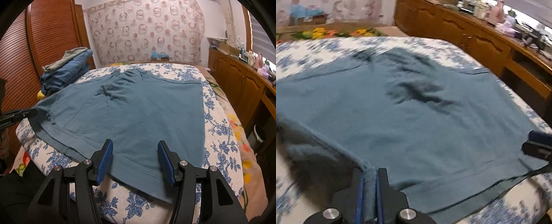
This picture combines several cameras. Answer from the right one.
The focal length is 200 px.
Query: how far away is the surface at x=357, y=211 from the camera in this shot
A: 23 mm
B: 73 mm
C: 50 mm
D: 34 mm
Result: B: 73 mm
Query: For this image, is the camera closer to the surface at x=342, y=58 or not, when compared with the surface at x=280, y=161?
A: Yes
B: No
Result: B: No
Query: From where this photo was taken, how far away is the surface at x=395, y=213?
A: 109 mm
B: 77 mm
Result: B: 77 mm
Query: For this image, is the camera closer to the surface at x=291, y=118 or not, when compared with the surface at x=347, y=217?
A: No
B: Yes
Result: A: No
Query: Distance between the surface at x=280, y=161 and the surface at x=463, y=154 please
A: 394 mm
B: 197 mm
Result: B: 197 mm
